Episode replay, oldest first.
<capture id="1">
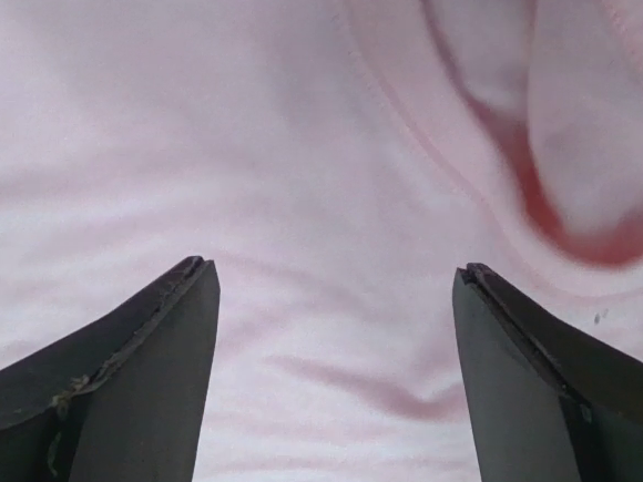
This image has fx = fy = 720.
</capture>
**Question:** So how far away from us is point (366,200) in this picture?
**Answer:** 18.5 cm

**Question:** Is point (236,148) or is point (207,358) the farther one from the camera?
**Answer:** Point (236,148)

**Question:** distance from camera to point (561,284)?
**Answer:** 17.7 cm

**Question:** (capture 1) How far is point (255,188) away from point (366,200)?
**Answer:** 2.9 cm

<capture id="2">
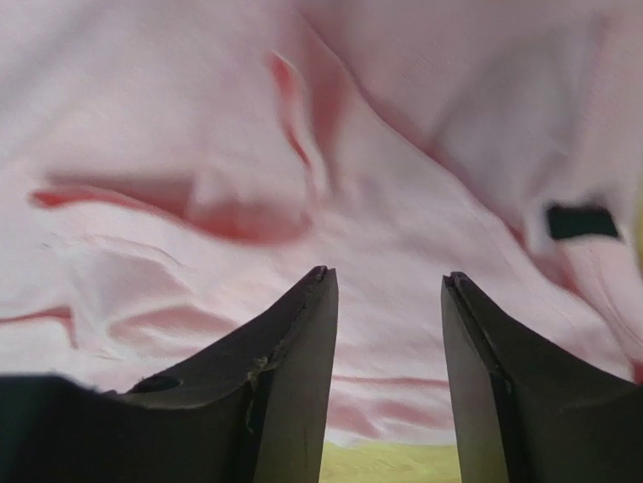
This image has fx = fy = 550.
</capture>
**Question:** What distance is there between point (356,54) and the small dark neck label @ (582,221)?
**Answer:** 8.4 cm

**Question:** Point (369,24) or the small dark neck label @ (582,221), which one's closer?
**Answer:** Point (369,24)

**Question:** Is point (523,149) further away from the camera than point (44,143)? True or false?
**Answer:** False

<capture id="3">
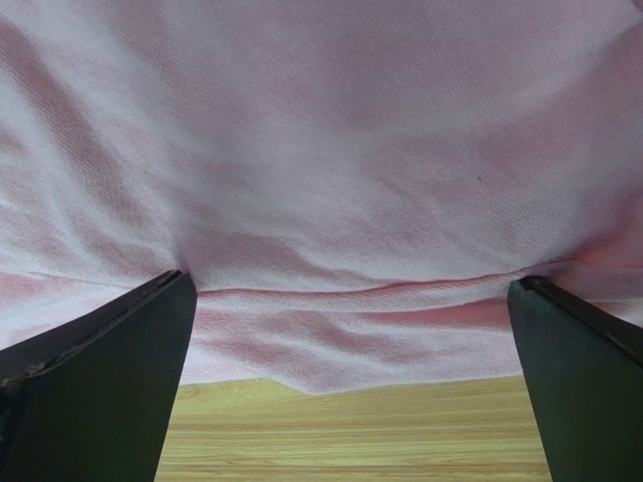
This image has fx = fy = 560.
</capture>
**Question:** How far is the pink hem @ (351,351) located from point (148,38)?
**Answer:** 10.8 cm

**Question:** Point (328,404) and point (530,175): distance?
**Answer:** 15.1 cm

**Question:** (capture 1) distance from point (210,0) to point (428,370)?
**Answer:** 14.0 cm

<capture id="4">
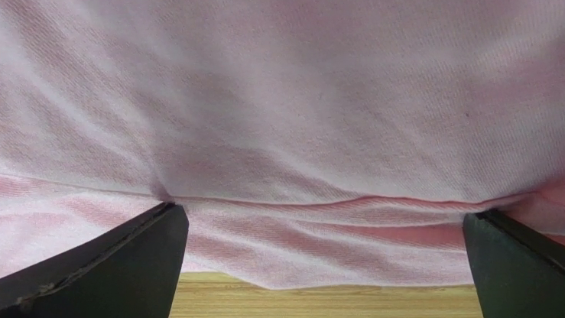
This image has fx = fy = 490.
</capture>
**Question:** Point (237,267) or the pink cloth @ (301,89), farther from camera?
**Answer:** Point (237,267)

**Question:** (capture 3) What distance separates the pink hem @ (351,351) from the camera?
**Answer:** 17.4 cm

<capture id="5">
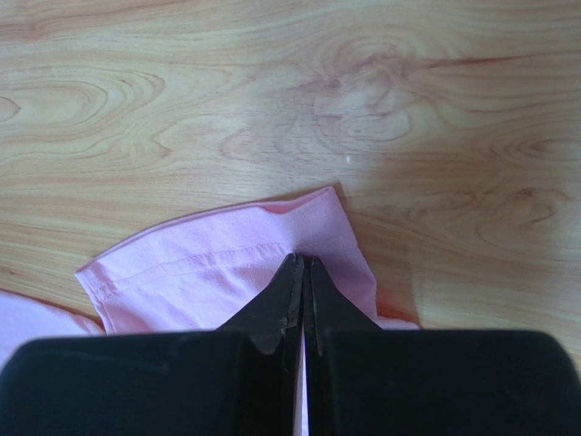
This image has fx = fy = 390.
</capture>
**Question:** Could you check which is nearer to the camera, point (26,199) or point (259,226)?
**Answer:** Point (259,226)

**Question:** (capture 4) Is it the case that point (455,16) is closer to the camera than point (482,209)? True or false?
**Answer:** True

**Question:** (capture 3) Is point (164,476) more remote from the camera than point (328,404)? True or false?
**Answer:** True

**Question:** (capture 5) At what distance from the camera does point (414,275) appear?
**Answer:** 13.5 cm

